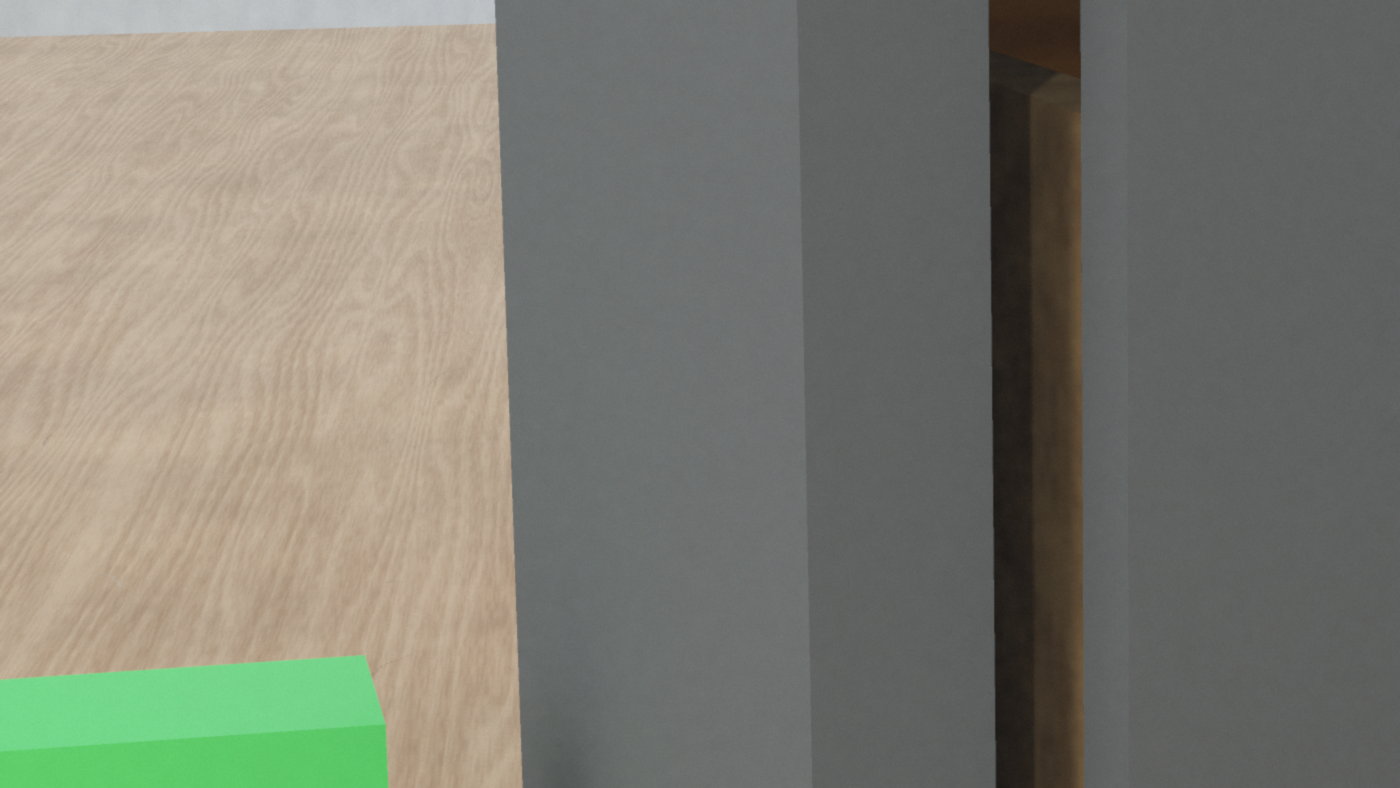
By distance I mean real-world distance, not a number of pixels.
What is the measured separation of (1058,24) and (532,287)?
0.078 m

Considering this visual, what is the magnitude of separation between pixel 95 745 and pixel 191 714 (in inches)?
0.56

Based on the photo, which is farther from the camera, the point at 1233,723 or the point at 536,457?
the point at 536,457

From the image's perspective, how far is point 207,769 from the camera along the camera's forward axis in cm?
38.9

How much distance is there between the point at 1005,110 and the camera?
31.5 centimetres

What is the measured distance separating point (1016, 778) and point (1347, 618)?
0.159 ft

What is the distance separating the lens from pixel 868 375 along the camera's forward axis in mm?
286

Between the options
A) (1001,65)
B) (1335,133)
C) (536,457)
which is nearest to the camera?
(1335,133)

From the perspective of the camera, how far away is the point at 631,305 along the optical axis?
36.3cm

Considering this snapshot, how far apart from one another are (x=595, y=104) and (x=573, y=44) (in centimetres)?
1.5

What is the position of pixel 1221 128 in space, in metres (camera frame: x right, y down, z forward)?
(0.040, -0.020, 0.276)

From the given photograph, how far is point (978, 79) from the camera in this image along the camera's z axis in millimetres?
283

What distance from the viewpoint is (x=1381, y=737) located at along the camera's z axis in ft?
0.944

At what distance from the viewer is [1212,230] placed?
277 mm

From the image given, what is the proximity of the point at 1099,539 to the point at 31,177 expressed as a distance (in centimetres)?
94.8

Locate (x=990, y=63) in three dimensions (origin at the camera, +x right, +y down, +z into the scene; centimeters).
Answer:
(2.7, -3.1, 33.5)

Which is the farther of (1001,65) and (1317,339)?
(1001,65)

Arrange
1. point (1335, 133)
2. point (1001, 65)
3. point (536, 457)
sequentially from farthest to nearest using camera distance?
1. point (536, 457)
2. point (1001, 65)
3. point (1335, 133)

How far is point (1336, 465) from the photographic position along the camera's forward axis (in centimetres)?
28.3

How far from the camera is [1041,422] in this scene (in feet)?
1.015

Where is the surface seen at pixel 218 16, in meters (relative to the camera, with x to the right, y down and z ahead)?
(-0.605, -0.475, 4.492)

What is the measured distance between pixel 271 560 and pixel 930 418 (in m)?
0.371
